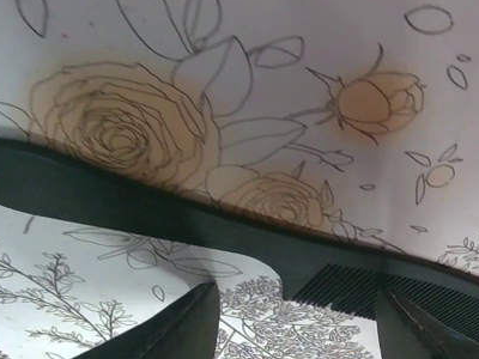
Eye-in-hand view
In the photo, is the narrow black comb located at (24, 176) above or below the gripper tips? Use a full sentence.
In the photo, the narrow black comb located at (24, 176) is above the gripper tips.
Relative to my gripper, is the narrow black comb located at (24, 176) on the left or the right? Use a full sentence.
For alignment with the narrow black comb, the direction of travel is left.
